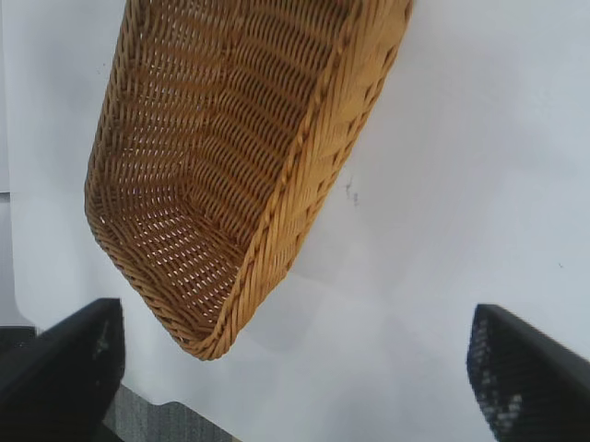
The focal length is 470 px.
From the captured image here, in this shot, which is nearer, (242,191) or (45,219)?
(242,191)

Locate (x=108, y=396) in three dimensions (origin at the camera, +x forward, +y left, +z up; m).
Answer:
(0.112, 0.045, -0.044)

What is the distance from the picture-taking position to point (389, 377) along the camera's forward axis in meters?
0.303

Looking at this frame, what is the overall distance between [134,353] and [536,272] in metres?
0.390

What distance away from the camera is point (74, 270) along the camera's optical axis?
0.545 m

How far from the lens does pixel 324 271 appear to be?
33.1cm

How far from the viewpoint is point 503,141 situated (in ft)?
0.833

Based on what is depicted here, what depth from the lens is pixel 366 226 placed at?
30.8cm

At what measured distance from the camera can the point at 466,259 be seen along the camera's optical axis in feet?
0.887

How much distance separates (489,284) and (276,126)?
18.0cm

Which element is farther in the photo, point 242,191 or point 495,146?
point 242,191

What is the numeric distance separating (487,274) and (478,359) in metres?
0.160

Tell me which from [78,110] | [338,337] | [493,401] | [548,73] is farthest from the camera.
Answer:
[78,110]

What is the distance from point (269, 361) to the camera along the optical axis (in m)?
0.368

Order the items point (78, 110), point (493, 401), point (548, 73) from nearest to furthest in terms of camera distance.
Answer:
point (493, 401) → point (548, 73) → point (78, 110)

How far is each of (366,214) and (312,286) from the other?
0.229 ft

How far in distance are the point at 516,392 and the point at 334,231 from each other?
226 mm

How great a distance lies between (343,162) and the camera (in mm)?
312

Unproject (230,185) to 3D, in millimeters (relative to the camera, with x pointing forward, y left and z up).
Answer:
(378, 54, 20)

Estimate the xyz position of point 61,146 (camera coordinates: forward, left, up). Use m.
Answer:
(0.541, 0.269, 0.072)

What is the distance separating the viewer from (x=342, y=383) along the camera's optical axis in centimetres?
32.6

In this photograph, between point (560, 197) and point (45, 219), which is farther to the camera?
point (45, 219)

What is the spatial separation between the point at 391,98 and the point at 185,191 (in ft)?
0.659
